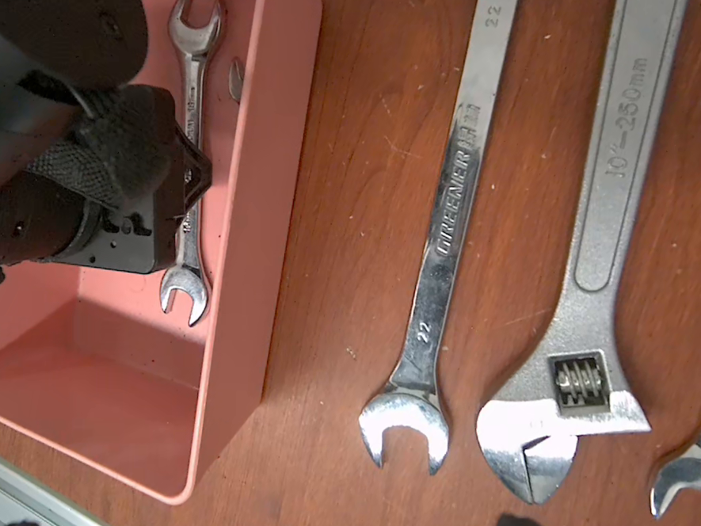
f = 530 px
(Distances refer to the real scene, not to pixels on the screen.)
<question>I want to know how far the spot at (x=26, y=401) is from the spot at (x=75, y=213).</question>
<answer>roughly 11.5 centimeters</answer>
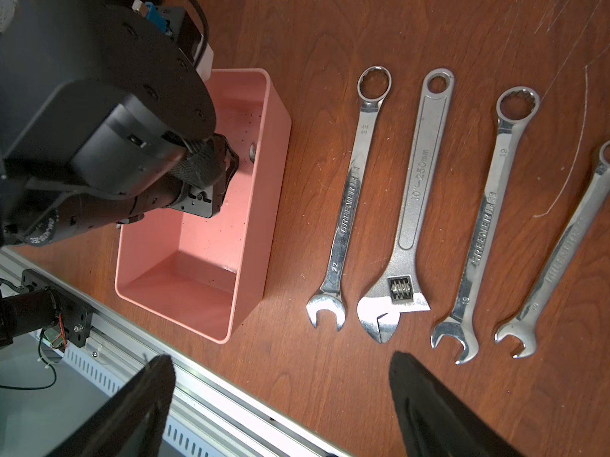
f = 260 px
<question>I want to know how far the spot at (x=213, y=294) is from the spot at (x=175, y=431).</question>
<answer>roughly 22.2 centimeters</answer>
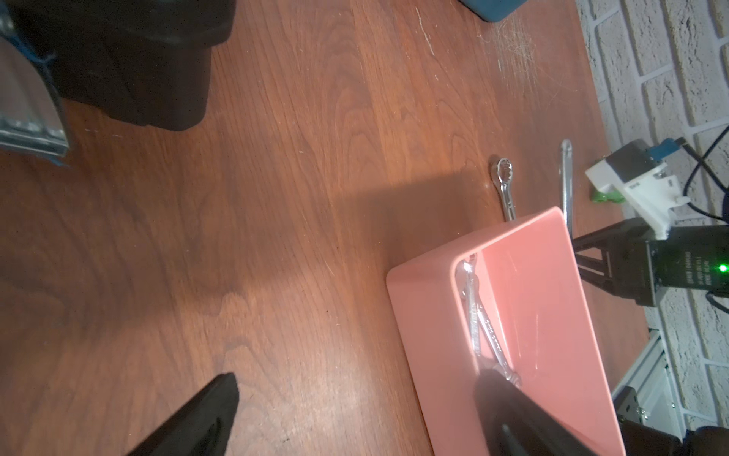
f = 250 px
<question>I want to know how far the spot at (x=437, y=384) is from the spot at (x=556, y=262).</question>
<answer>roughly 15.3 centimeters</answer>
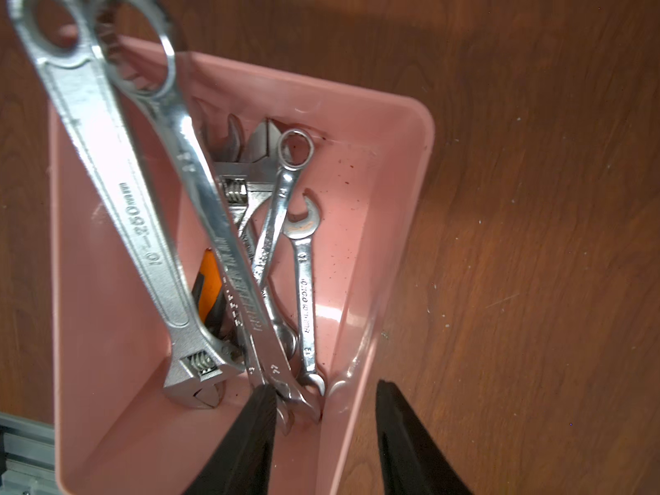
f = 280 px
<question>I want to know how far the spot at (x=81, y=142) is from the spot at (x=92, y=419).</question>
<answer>roughly 14.6 centimeters</answer>
